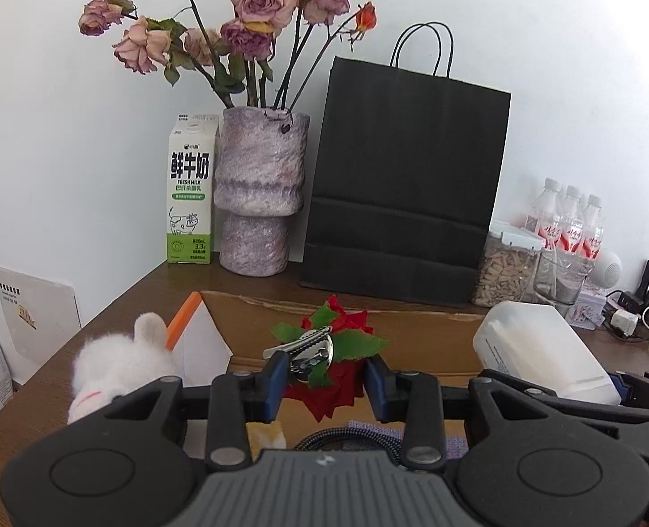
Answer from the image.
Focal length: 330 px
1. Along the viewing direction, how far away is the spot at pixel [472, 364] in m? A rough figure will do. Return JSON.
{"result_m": 0.31}
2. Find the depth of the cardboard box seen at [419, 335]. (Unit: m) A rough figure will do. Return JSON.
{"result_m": 0.29}
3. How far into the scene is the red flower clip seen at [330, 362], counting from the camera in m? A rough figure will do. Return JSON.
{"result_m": 0.13}
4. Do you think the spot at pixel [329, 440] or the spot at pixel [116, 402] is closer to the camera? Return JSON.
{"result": "spot at pixel [116, 402]"}
